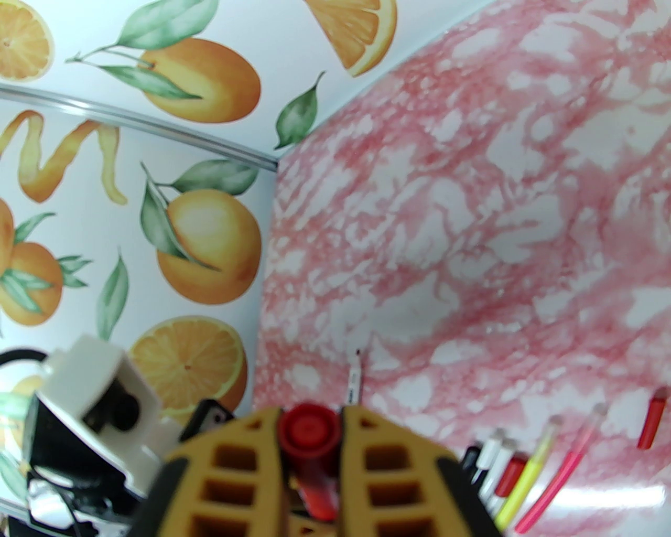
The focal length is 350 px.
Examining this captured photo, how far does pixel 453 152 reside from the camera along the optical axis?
0.38m

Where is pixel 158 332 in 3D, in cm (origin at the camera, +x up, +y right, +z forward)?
(-17.5, -34.7, 70.1)

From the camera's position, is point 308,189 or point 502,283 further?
point 308,189

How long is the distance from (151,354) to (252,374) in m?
0.25

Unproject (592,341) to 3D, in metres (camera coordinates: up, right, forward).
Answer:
(-0.070, 0.221, 0.201)

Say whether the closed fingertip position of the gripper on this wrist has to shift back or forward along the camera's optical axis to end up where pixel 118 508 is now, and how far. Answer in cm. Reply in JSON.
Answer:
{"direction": "forward", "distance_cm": 7.7}

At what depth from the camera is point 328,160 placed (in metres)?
0.63

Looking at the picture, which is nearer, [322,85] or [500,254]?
[500,254]

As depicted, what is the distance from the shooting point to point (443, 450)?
0.06 m

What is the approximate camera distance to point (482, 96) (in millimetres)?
347

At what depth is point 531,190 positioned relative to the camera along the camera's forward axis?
0.28m

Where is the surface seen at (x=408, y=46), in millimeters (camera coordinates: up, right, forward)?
(339, 153, 484)

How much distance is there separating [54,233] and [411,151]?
722 mm

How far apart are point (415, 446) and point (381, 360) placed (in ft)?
1.19

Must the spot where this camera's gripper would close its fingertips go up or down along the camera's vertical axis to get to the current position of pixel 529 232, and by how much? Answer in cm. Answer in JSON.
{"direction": "up", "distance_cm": 6.8}

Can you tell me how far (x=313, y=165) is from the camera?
2.235 ft

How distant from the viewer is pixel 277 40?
509 mm

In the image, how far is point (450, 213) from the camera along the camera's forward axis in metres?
0.37

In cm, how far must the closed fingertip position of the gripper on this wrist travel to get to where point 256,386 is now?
65.6

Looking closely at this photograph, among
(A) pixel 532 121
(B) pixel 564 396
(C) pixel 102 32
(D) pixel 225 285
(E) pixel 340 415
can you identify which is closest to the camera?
(E) pixel 340 415

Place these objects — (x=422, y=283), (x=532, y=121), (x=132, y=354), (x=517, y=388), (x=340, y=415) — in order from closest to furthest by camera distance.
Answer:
(x=340, y=415)
(x=517, y=388)
(x=532, y=121)
(x=422, y=283)
(x=132, y=354)

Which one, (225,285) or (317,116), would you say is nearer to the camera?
(317,116)

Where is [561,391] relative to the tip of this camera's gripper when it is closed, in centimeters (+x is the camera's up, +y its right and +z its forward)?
(-6.5, 20.0, 12.3)

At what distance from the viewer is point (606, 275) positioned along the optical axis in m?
0.20

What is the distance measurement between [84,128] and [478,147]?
82.2cm

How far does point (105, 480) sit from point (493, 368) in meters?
0.33

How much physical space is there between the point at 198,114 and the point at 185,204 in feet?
0.71
